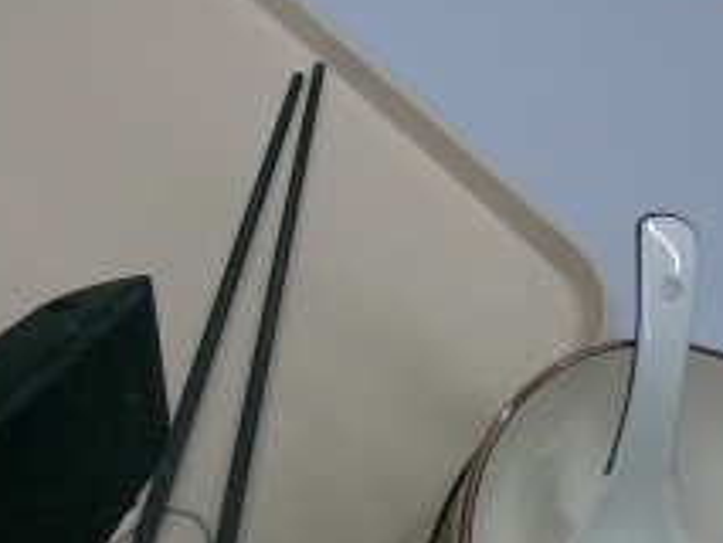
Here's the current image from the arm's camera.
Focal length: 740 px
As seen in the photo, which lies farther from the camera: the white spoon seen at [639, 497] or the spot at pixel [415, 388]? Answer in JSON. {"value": "spot at pixel [415, 388]"}
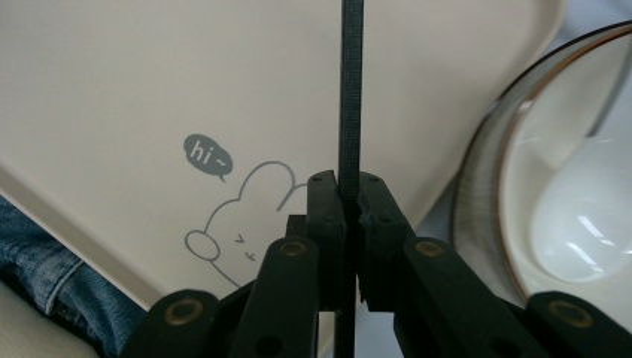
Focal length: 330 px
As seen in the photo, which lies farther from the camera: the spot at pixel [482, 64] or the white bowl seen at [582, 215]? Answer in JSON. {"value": "spot at pixel [482, 64]"}
